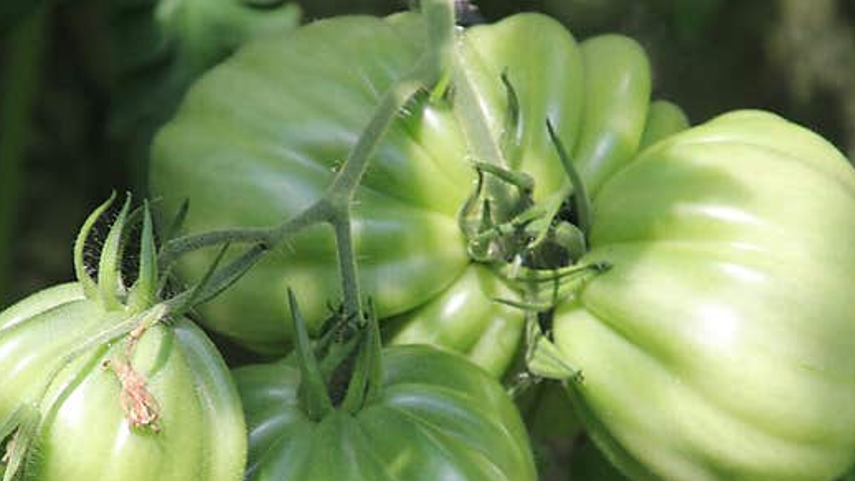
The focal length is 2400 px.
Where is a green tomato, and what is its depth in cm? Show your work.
Location: (411, 172)
Opposite edges: (174, 207), (649, 93)
Span in the image = √((649 − 174)² + (207 − 93)²) = 488 px
Actual span ≈ 9.0 cm
Distance from the camera = focal length × actual span / span in the image = 2400 × 9.0 / 488 = 44.3 cm
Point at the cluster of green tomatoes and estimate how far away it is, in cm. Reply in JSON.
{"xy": [466, 311], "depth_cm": 44.0}
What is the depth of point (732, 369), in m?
0.41
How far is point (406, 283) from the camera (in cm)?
43.8
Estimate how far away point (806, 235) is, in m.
0.42
